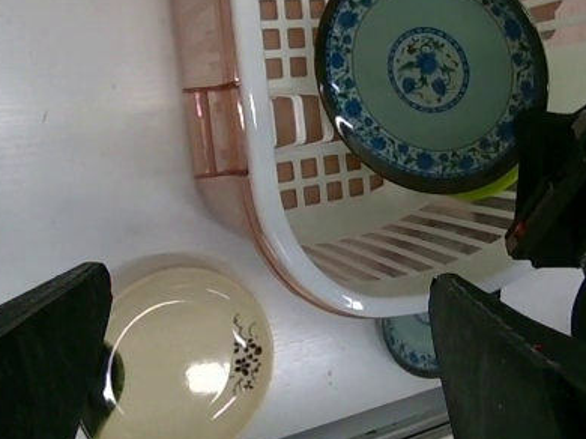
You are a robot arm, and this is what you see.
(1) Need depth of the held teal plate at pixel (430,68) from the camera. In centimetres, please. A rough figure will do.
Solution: 37 centimetres.
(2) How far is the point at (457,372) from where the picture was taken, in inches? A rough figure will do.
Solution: 5 inches.
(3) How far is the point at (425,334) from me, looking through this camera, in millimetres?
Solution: 565 millimetres.
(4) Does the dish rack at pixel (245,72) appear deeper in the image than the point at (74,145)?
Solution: No.
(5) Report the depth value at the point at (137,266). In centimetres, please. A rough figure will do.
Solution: 43 centimetres.
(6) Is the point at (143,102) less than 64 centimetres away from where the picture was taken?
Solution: Yes.
